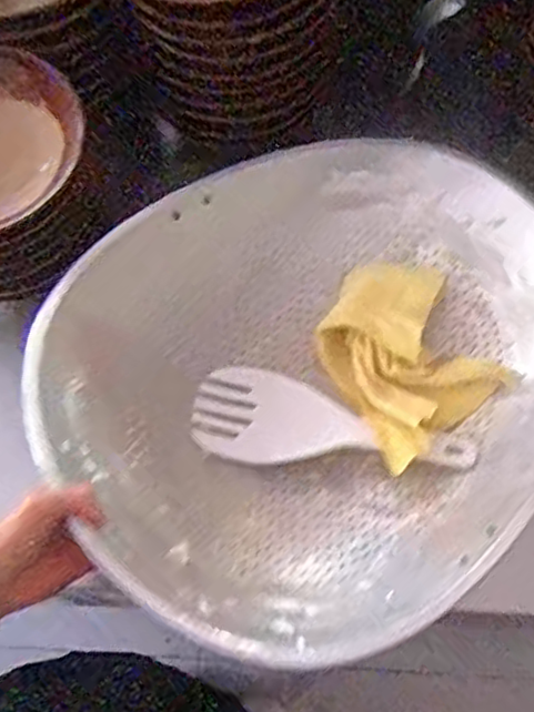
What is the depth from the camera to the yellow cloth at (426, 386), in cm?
65.8
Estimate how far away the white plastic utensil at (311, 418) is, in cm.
65.0
